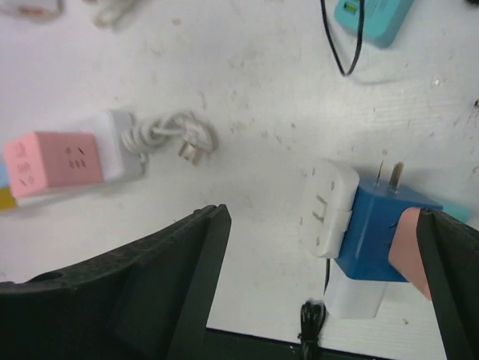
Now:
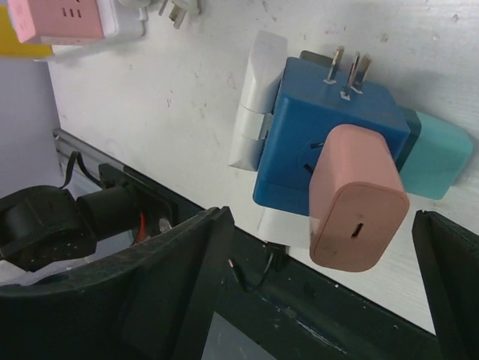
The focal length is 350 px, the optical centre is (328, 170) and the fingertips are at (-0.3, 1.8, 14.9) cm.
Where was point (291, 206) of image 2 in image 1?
[375, 276]
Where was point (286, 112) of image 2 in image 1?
[373, 206]
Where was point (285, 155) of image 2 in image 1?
[371, 237]
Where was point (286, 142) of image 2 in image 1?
[372, 227]
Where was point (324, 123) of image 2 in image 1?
[396, 209]
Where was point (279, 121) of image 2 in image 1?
[368, 212]
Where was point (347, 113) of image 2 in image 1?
[408, 200]
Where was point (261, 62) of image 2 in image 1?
[343, 176]
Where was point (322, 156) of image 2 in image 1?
[397, 232]
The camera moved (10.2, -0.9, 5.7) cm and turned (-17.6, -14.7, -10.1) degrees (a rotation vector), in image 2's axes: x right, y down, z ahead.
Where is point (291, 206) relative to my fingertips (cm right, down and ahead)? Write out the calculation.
Match in image 1: (375, 276)
Lens distortion: small
With the camera's turn undone = (375, 276) rotated by (17.6, 14.7, 10.1) degrees = (457, 183)
Disparity in x = 457 - 291 = 166 px
Pixels from centre = 457 - 328 = 129 px
Depth = (focal length × move right - pixels from centre × move ahead) / disparity = (350 × 10.2 - 129 × 5.7) / 166 = (3570 - 735.3) / 166 = 2834.7 / 166 = 17.1 cm
Right of the camera = (x - centre x) × depth / focal length = (291 - 328) × 17.1 / 350 = -1.8 cm
Down from the camera = (y - centre y) × depth / focal length = (206 - 170) × 17.1 / 350 = 1.8 cm
From the fingertips = (right, down, depth) - fingertips = (-1.8, 1.8, 17.1) - (-0.3, 1.8, 14.9) = (-1.5, 0.0, 2.2) cm
Between the fingers? maybe
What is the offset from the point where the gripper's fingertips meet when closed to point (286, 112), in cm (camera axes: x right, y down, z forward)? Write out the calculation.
Match in image 1: (373, 206)
Lens distortion: small
With the camera's turn undone = (373, 206) rotated by (17.6, 14.7, 10.1) degrees = (473, 113)
Disparity in x = 473 - 286 = 187 px
Pixels from centre = 473 - 328 = 145 px
Depth = (focal length × move right - pixels from centre × move ahead) / disparity = (350 × 10.2 - 145 × 5.7) / 187 = (3570 - 826.5) / 187 = 2743.5 / 187 = 14.7 cm
Right of the camera = (x - centre x) × depth / focal length = (286 - 328) × 14.7 / 350 = -1.8 cm
Down from the camera = (y - centre y) × depth / focal length = (112 - 170) × 14.7 / 350 = -2.4 cm
From the fingertips = (right, down, depth) - fingertips = (-1.8, -2.4, 14.7) - (-0.3, 1.8, 14.9) = (-1.5, -4.2, -0.2) cm
Between the fingers? no
